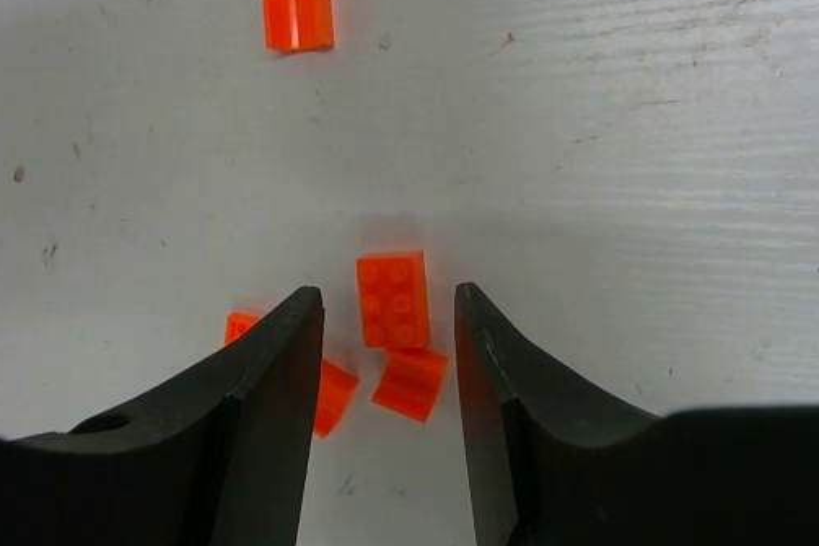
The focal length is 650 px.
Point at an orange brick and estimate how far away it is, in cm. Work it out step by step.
Location: (391, 279)
Edges: (389, 254), (397, 348)
Size in pixels = √((397 − 389)² + (348 − 254)²) = 94 px
True size ≈ 2.4 cm
Distance from the camera = focal length × true size / size in pixels = 650 × 2.4 / 94 = 16.6 cm
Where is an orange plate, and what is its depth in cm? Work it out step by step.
Location: (416, 372)
Edges: (399, 413), (422, 349)
Size in pixels = √((422 − 399)² + (413 − 349)²) = 68 px
True size ≈ 1.8 cm
Distance from the camera = focal length × true size / size in pixels = 650 × 1.8 / 68 = 17.2 cm
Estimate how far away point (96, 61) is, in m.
0.193
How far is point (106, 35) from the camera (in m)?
0.192
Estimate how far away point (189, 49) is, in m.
0.185
